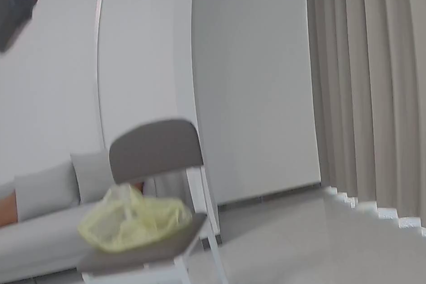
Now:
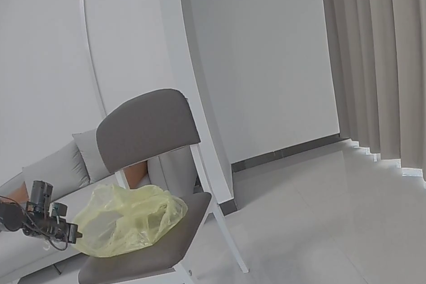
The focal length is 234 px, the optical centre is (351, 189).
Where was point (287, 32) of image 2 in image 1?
[278, 89]
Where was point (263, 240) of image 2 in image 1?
[245, 269]
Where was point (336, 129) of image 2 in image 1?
[318, 177]
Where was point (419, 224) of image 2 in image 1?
[394, 254]
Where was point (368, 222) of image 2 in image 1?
[345, 254]
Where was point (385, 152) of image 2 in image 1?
[362, 195]
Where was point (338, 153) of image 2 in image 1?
[319, 200]
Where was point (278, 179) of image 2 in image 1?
[261, 221]
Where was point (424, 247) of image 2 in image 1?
[399, 272]
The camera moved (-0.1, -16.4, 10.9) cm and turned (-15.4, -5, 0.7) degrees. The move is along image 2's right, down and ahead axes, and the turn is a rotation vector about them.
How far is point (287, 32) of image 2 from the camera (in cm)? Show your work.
Same point in image 1: (278, 89)
Lens distortion: too large to triangulate
Depth by eye ≈ 175.4 cm
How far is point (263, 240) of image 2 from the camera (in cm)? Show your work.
Same point in image 1: (245, 269)
Lens distortion: too large to triangulate
Depth by eye ≈ 117.7 cm
